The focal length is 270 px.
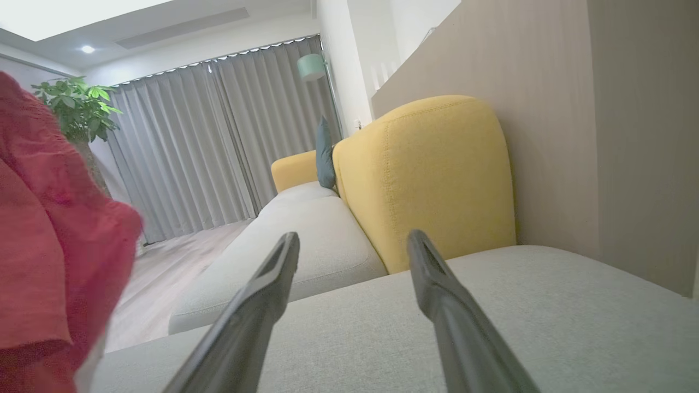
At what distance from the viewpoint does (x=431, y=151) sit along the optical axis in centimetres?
55.5

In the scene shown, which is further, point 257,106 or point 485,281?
point 257,106

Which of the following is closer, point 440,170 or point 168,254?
point 440,170

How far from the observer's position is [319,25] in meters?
3.293

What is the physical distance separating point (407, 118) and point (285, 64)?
11.642 feet

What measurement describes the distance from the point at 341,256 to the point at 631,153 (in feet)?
1.978

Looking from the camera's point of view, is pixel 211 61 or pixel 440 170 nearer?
pixel 440 170

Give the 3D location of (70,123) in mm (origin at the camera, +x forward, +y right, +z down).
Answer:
(2582, -2812, -956)

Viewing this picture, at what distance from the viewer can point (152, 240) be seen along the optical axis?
366.5cm

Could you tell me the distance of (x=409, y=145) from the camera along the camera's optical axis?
0.554 meters

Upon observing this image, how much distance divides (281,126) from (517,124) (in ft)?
11.331

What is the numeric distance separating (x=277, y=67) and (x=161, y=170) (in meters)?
2.038

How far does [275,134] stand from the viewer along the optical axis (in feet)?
11.878

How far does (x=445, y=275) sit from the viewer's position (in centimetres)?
8.6

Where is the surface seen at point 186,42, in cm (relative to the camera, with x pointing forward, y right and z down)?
(326.2, -202.8, -219.2)

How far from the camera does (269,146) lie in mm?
3637

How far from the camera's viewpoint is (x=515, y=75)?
544 millimetres
